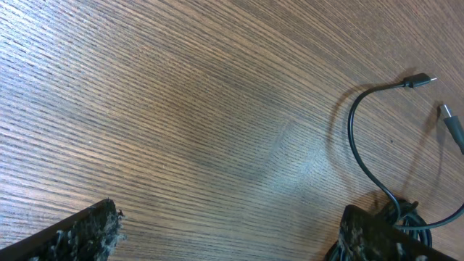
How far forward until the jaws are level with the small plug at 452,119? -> 5.2 in
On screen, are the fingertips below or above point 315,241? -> above
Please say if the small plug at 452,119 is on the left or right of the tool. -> right
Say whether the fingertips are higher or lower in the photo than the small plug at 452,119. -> lower
